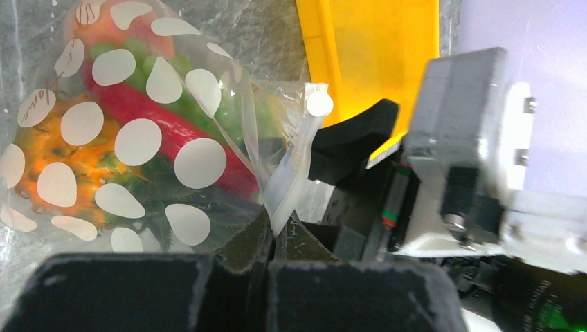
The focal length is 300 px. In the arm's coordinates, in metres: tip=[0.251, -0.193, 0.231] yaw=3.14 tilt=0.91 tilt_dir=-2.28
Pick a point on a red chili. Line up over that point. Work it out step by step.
Red chili: at (127, 105)
Spot straight below the gripper: (155, 144)
Offset right in the picture ≈ -0.046 m
Offset up in the picture ≈ 0.046 m
Picture right, in the arm's axes = (cos(yaw), sin(yaw)) = (cos(3.14), sin(3.14)) = (-1.000, 0.002)
Picture up, in the arm's axes = (-sin(yaw), cos(yaw)) = (-0.002, -1.000)
Move = offset right × picture right + offset up × picture up = -0.046 × (-1.000, 0.002) + 0.046 × (-0.002, -1.000) = (0.046, -0.046) m
Target = tip + move = (0.251, -0.193) + (0.046, -0.046) = (0.297, -0.239) m
Distance to move = √(0.046² + (-0.046)²) = 0.065 m
Lined up already (within 0.02 m)? 0.065 ≥ 0.02, so no
